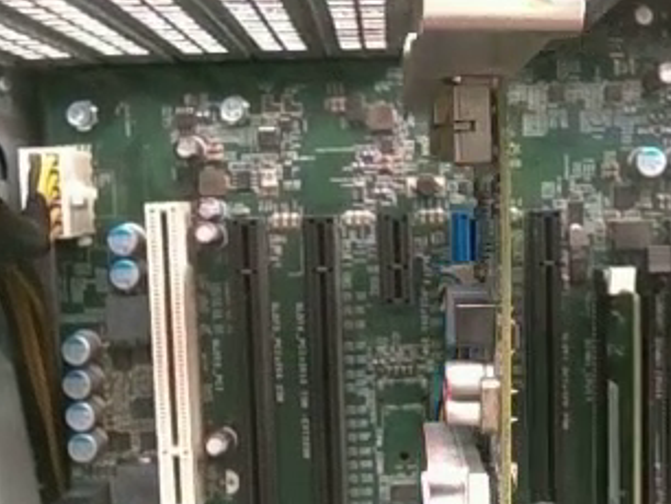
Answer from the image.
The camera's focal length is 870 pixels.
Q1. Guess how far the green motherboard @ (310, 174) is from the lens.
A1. 24.2 cm

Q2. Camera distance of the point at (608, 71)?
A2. 23.5 cm

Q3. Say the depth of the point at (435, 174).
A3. 24.0 cm

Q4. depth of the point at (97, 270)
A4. 24.6 cm

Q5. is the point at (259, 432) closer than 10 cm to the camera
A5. nope

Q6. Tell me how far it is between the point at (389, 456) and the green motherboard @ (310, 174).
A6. 8.3 cm

